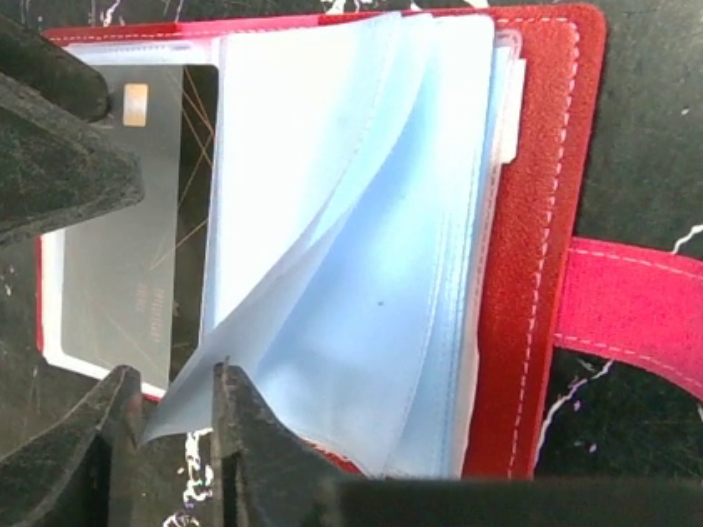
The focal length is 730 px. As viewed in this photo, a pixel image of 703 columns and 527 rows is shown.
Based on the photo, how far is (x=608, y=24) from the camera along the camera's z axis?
0.14 meters

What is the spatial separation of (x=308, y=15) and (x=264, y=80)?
2.0 centimetres

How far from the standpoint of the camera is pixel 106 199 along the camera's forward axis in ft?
0.49

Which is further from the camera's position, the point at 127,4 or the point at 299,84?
the point at 127,4

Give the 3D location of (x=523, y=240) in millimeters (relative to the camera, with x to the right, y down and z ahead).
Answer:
(31, -4, 145)

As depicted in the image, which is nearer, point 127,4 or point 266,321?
point 266,321

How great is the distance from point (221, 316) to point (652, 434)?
0.10 metres

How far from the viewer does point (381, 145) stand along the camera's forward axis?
0.15 meters

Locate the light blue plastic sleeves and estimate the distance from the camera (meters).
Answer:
(336, 254), 0.159 meters

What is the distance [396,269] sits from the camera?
6.02 inches

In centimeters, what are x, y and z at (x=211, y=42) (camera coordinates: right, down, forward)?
(-3.4, -5.4, 17.5)

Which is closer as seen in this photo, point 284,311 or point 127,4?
point 284,311

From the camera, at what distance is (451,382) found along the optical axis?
148mm

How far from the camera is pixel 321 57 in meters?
0.15

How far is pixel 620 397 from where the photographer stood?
14.7 centimetres

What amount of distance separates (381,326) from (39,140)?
0.08 m

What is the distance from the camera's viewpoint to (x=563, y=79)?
0.457 feet
